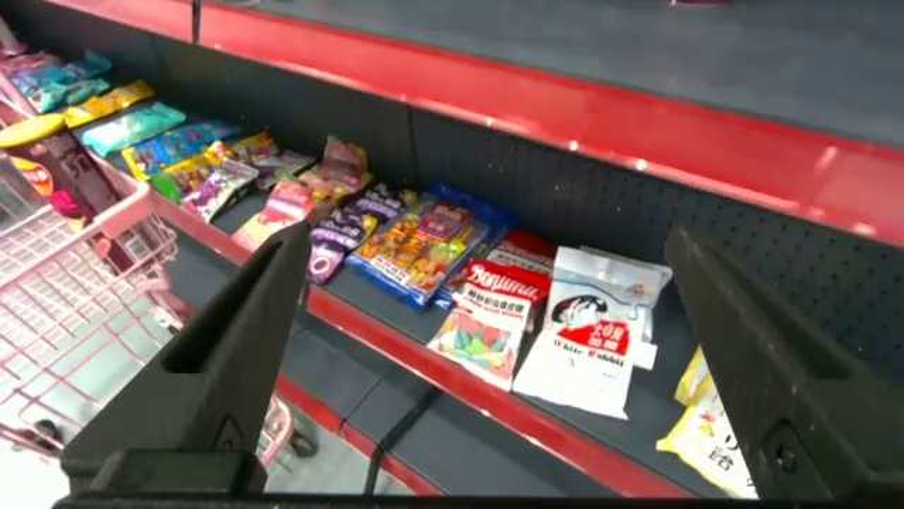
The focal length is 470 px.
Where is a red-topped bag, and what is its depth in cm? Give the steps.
Pixel: (500, 297)
Edges: (468, 369), (508, 266)
Span in the image = √((508 − 468)² + (369 − 266)²) = 110 px
Physical span ≈ 16.3 cm
Distance from the camera = focal length × physical span ÷ span in the image = 470 × 16.3 ÷ 110 = 69.6 cm
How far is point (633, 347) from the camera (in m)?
0.593
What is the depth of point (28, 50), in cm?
157.8
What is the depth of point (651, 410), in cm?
57.2
